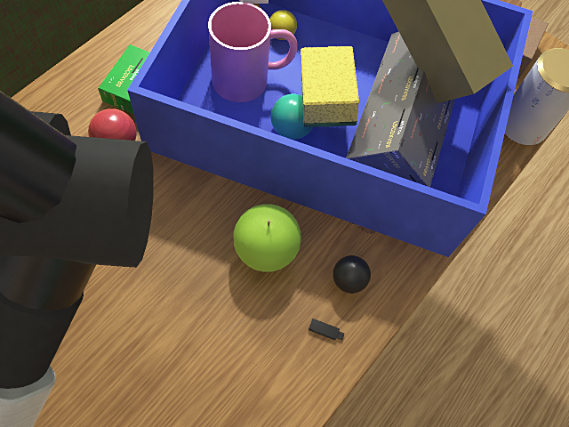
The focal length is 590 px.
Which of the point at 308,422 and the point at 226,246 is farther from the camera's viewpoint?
the point at 226,246

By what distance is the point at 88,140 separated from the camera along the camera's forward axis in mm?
375

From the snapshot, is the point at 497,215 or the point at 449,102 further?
the point at 497,215

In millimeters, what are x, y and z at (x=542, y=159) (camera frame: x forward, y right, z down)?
(1610, 701, -146)

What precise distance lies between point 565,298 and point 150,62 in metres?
1.201

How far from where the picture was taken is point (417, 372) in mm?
1338

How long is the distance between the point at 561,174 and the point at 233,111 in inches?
45.27

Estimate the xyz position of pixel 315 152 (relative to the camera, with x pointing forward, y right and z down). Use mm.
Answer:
(623, 32, -64)

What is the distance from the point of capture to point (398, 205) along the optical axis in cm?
64.9

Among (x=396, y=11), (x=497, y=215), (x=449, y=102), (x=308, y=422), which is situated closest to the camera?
(x=308, y=422)

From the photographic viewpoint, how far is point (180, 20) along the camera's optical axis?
2.286ft

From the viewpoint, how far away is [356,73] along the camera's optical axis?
0.821 m

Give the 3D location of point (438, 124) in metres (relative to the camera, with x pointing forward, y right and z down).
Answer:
(0.715, 0.186, -0.107)

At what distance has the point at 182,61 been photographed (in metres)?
0.752

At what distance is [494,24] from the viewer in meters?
0.760

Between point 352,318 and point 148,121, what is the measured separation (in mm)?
324

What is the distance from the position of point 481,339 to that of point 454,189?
2.455 feet

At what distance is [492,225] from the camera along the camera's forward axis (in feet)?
4.963

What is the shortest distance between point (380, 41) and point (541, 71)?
23.9 cm

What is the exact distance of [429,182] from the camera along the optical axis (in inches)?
27.23

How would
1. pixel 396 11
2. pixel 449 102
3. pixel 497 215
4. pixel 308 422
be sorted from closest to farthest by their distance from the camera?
pixel 308 422 < pixel 396 11 < pixel 449 102 < pixel 497 215

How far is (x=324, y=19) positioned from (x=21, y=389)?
2.094 ft

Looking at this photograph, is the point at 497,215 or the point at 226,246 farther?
the point at 497,215
